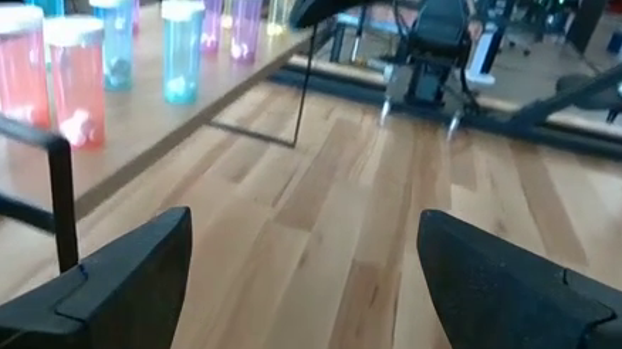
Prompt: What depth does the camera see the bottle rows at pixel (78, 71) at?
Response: 20.3 centimetres.

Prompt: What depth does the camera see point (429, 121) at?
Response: 73.8 centimetres.

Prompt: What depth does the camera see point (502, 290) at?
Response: 7.9 centimetres.

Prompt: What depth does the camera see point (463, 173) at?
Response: 59.8 centimetres.

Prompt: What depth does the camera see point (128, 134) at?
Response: 24.4 centimetres.

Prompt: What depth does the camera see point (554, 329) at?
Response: 6.8 centimetres.

